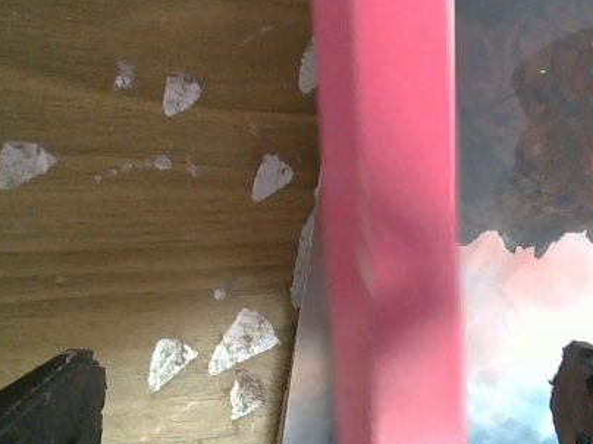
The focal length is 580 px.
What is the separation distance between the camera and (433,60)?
0.129 metres

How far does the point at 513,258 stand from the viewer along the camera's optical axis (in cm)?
15.2

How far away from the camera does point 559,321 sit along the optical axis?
160 millimetres

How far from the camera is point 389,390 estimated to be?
0.137 metres

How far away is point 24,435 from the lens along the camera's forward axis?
0.244 ft

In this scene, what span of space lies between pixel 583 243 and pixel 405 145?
0.068 meters

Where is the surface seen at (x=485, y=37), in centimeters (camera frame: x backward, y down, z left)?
(-14.2, -4.7, -4.8)

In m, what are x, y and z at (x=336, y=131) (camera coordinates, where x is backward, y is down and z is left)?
(-0.129, -0.021, -0.009)

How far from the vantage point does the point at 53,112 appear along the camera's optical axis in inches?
4.54

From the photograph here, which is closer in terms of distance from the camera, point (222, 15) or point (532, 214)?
point (222, 15)

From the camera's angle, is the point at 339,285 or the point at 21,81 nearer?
the point at 21,81

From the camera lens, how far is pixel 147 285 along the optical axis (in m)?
0.126

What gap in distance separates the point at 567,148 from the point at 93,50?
12.2 centimetres

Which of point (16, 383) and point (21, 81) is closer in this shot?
point (16, 383)

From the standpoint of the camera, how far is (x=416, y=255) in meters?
0.134

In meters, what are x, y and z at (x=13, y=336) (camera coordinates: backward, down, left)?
(-0.120, 0.023, 0.057)

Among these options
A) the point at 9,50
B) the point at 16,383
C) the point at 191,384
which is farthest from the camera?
the point at 191,384

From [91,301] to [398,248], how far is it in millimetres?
67

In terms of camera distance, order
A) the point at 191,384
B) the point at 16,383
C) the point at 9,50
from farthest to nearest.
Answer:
the point at 191,384 → the point at 9,50 → the point at 16,383

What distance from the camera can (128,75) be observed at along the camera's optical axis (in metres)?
0.119

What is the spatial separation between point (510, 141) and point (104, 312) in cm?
10.7

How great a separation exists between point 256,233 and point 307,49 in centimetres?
4.4

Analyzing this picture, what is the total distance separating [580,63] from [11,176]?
143mm
